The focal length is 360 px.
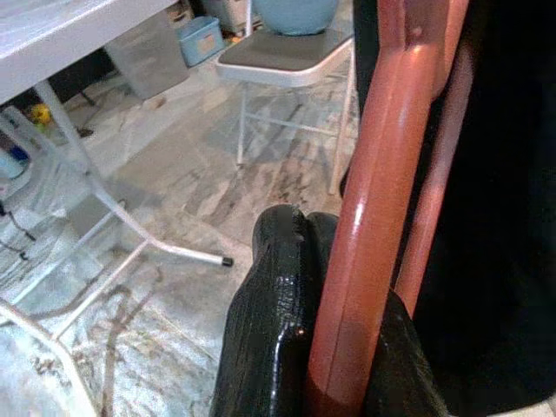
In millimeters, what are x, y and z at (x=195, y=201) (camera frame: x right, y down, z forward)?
(-292, -18, 1197)

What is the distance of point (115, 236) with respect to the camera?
3.861ft

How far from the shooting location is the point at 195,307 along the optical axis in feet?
3.086

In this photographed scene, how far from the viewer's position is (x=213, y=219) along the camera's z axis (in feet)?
3.704

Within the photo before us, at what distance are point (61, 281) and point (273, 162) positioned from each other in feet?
2.545

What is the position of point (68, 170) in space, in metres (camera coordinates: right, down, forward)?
(-0.498, -0.085, 0.825)

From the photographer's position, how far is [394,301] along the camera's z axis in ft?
0.218

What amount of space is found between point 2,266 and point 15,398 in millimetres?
491

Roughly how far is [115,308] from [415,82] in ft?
3.615

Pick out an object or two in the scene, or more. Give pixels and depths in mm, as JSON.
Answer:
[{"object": "pink bar", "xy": [373, 218], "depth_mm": 54}]

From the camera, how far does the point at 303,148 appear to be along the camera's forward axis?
1.255 m

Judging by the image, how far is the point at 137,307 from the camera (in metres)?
0.979

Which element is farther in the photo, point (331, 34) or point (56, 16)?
point (331, 34)

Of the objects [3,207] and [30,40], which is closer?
[30,40]

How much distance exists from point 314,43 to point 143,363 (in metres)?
0.934

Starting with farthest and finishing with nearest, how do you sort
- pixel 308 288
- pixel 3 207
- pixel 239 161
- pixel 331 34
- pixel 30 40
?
pixel 239 161 > pixel 331 34 > pixel 3 207 > pixel 30 40 > pixel 308 288

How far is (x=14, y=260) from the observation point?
1.199m

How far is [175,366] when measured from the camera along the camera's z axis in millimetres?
849
